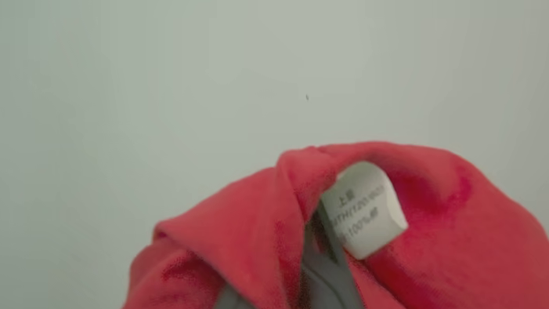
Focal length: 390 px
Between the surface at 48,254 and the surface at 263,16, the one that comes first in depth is the surface at 263,16.
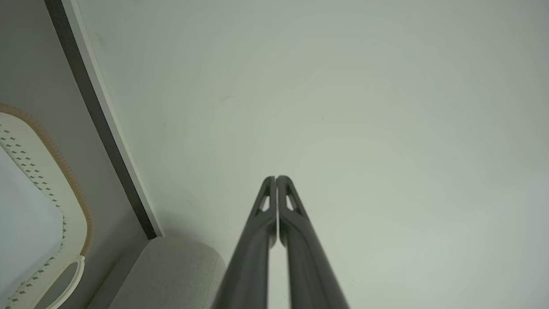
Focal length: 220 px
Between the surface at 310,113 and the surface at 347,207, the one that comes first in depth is the surface at 310,113.
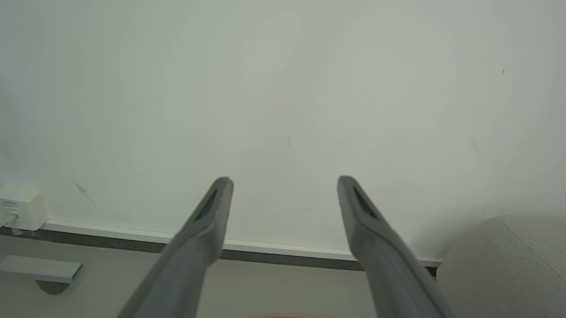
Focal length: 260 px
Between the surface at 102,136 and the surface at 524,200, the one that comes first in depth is the surface at 102,136.
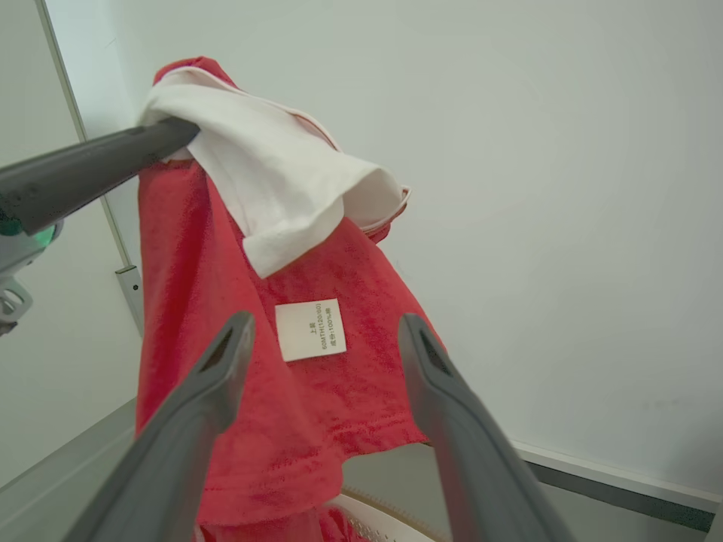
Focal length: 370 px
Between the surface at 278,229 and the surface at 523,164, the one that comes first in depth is the surface at 278,229.
